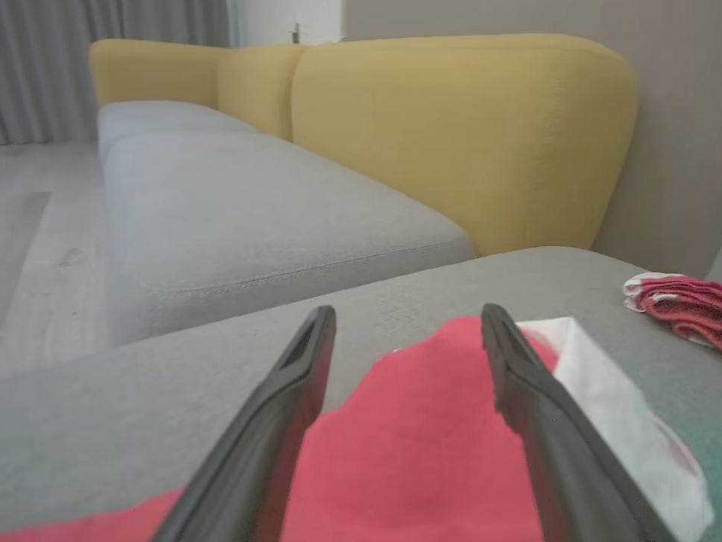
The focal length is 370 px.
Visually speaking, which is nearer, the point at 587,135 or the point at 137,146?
the point at 587,135

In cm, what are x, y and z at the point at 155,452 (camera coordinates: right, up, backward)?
(-10.8, -9.5, -19.9)

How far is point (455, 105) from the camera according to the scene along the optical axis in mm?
727

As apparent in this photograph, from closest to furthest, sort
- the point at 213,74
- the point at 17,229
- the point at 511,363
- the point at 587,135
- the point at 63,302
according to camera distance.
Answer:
the point at 511,363
the point at 587,135
the point at 63,302
the point at 17,229
the point at 213,74

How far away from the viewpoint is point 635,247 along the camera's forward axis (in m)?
0.76

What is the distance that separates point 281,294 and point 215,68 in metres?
2.35

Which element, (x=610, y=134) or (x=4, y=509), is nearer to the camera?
(x=4, y=509)

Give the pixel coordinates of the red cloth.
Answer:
(414, 421)

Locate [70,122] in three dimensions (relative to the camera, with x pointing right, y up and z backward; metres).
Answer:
(-2.062, 1.057, -2.829)

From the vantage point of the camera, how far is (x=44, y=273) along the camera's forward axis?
1126 millimetres

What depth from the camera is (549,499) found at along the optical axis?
6.1cm

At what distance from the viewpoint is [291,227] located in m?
0.58

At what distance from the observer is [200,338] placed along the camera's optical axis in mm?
300

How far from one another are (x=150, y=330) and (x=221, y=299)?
0.08 m

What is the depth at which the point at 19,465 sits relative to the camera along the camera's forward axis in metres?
0.19

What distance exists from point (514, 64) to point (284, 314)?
0.59 meters

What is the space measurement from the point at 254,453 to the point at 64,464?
19.5 centimetres

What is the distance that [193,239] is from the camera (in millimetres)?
532
